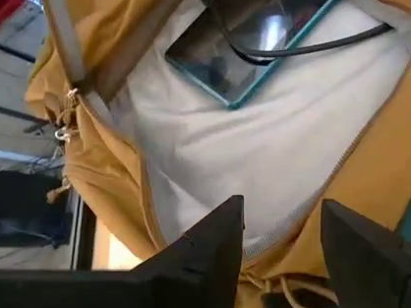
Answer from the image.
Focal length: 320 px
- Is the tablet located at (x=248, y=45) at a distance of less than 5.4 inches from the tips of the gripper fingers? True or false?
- false
